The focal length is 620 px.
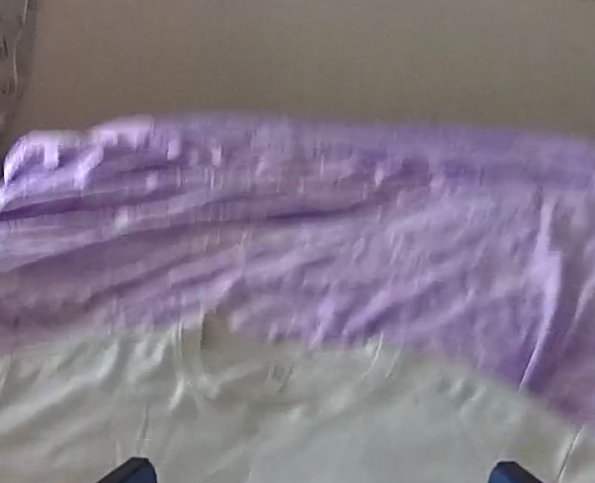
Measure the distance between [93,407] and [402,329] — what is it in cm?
28.0

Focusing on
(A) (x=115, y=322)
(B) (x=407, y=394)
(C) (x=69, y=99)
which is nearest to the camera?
(B) (x=407, y=394)

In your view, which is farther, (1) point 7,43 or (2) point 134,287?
(1) point 7,43

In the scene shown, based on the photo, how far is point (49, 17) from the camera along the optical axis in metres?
1.899

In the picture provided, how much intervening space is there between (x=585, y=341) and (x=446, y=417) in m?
0.186

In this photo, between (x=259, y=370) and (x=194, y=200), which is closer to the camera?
(x=259, y=370)

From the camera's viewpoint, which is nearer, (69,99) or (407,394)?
(407,394)

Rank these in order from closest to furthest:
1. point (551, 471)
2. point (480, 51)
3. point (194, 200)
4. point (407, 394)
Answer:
point (551, 471)
point (407, 394)
point (194, 200)
point (480, 51)

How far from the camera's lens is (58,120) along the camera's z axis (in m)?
2.028

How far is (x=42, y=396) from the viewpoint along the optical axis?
1.527 feet

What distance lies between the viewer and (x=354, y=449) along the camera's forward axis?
42.4cm

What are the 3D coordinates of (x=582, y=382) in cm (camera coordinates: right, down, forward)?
(24.4, 11.6, 48.7)

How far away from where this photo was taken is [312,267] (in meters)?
0.673

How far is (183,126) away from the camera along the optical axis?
112.7 centimetres

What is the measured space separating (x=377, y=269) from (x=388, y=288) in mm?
45

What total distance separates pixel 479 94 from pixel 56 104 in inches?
54.20

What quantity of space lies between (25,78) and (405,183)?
5.162 feet

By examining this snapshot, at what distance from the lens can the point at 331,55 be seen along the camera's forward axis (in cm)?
184.1

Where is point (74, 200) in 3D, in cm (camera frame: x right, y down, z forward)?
(-29.2, -5.9, 78.8)

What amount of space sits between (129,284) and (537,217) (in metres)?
0.546

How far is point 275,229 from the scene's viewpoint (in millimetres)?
762

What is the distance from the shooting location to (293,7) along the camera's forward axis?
1806 mm

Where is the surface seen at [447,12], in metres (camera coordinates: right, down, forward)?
(0.433, -0.686, 1.737)
